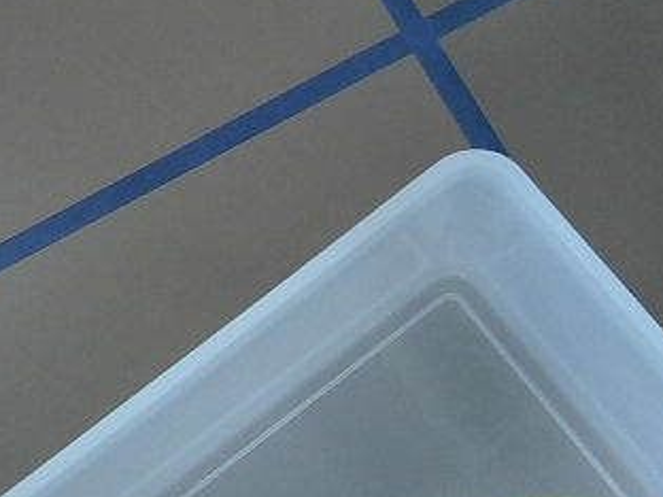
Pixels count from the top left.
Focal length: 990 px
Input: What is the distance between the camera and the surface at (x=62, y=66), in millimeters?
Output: 368 millimeters
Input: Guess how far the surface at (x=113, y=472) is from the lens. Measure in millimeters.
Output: 286 millimeters
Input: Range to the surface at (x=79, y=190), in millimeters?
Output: 356 millimeters
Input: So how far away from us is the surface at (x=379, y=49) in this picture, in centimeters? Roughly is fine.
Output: 36 centimeters
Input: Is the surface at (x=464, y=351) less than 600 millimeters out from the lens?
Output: Yes
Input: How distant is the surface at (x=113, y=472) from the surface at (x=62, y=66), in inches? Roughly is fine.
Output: 6 inches
